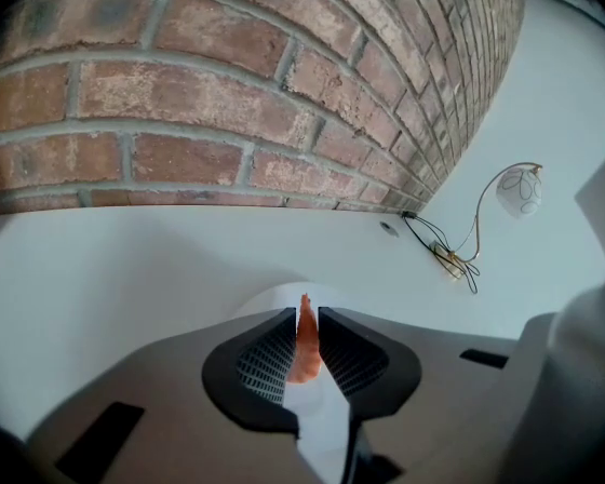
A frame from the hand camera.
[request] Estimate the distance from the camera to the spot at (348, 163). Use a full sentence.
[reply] Along the camera's viewing axis, the spot at (348, 163) is 9.4 in out.
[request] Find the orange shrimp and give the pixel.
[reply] (305, 348)
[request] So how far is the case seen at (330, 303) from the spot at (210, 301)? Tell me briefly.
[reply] I don't see any case in this image.
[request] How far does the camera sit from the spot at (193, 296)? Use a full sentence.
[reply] From where the picture was taken, the spot at (193, 296) is about 4.3 in away.
